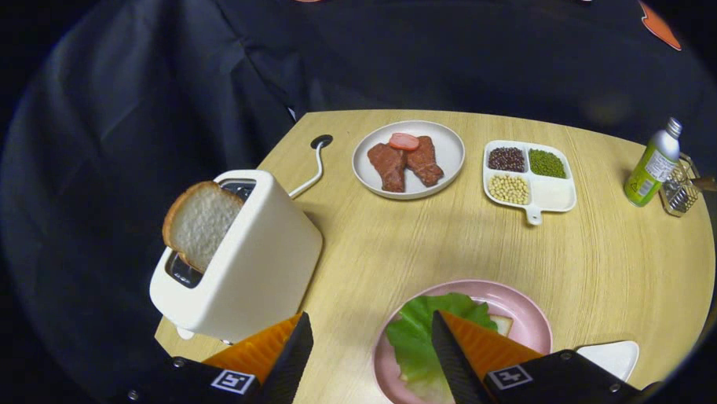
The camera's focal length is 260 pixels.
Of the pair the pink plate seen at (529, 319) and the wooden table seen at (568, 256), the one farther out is the wooden table.
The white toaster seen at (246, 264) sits 228 millimetres from the camera.
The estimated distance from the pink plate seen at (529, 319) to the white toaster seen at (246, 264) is 316 millimetres.
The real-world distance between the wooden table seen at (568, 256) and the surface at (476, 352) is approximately 297 millimetres.
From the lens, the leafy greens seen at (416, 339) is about 233 millimetres away.
